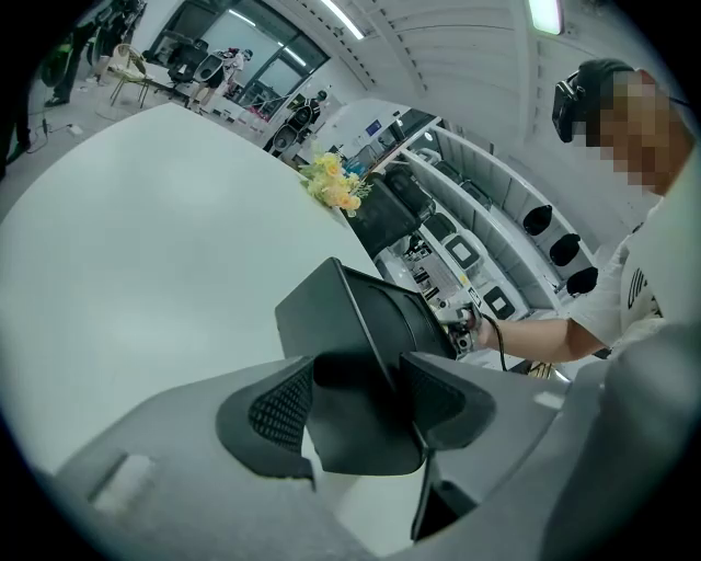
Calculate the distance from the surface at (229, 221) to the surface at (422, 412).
24.7 cm
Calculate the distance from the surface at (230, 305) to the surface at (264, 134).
434.1 cm
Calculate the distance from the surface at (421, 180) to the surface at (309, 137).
310.6 cm
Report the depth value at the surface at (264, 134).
262.1 cm
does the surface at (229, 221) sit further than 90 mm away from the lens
yep
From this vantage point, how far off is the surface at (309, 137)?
310.6 cm
